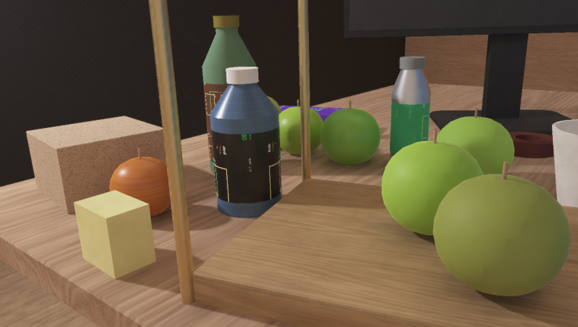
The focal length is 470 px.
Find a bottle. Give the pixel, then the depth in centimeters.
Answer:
(409, 105), 56.9 centimeters

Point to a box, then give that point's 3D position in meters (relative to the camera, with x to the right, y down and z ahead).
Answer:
(88,155), at (-0.202, -0.008, 0.478)

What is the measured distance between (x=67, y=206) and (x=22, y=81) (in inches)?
93.44

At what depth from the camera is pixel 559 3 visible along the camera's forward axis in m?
0.734

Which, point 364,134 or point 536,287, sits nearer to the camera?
point 536,287

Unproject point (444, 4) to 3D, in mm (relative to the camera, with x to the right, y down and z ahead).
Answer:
(247, -253, 753)

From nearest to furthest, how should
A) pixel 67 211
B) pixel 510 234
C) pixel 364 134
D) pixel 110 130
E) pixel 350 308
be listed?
pixel 510 234 < pixel 350 308 < pixel 67 211 < pixel 110 130 < pixel 364 134

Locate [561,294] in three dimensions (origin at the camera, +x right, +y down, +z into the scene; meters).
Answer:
(0.164, 0.079, 0.285)

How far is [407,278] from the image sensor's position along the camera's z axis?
30.7cm

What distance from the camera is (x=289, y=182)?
1.799 feet

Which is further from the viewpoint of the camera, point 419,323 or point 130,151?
point 130,151

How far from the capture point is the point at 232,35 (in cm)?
55.0

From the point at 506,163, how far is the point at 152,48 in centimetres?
277.6

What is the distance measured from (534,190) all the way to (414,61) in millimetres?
326

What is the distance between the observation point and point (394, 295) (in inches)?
11.39

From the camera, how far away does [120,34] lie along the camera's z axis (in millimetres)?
2686

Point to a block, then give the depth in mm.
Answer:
(115, 232), 345 mm

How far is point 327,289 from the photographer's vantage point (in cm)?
29.7

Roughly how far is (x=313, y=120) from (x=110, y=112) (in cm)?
238.9

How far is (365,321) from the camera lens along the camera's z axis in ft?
0.887
